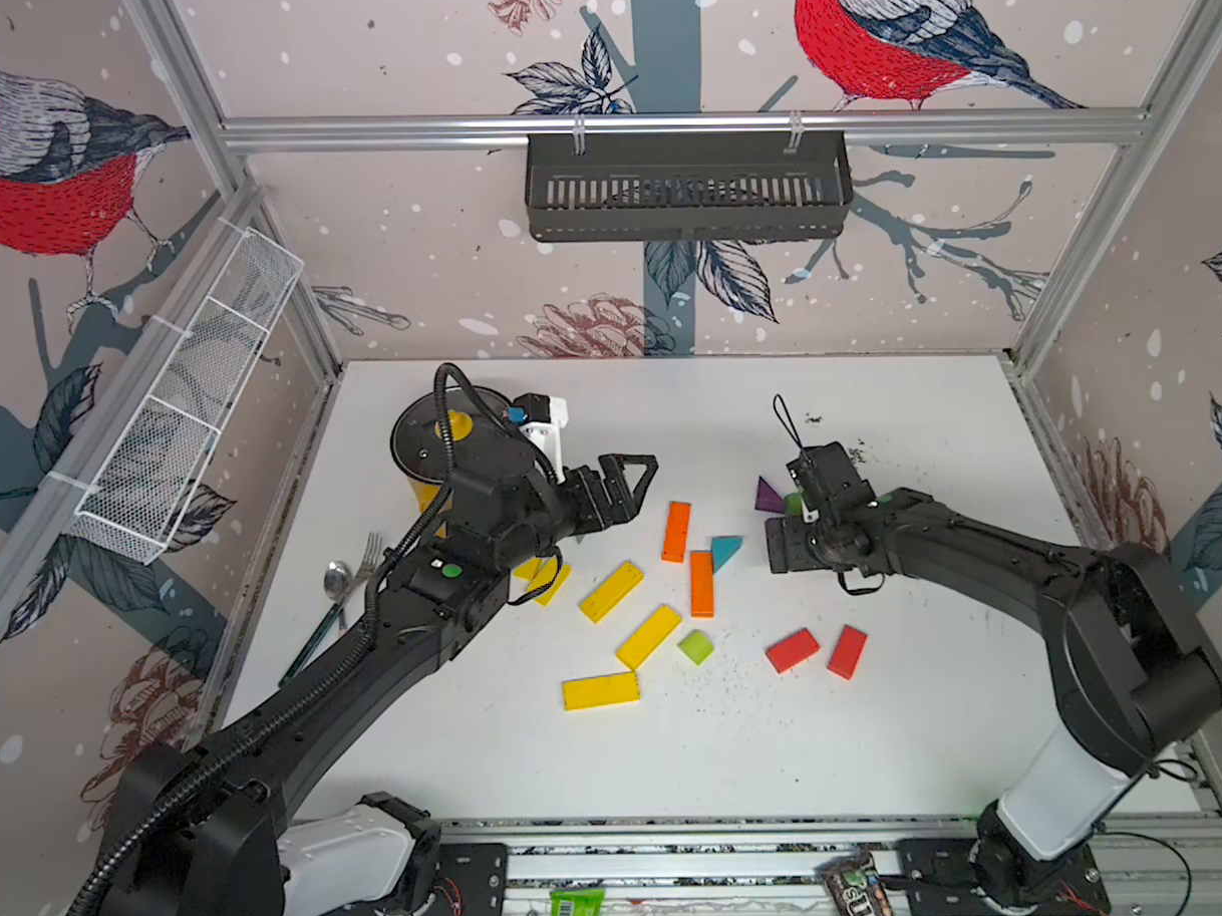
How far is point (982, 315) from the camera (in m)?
1.215
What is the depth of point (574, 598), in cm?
95.7
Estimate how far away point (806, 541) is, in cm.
85.2
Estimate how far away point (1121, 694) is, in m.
0.465
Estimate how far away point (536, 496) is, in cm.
60.7
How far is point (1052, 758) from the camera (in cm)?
57.5
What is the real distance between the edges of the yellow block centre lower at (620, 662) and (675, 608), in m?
0.096
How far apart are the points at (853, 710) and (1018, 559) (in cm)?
40.0
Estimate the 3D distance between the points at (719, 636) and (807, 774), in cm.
18.3
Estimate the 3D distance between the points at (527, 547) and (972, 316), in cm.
90.8
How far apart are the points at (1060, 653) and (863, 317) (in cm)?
80.7
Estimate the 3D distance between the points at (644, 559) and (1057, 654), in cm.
56.8
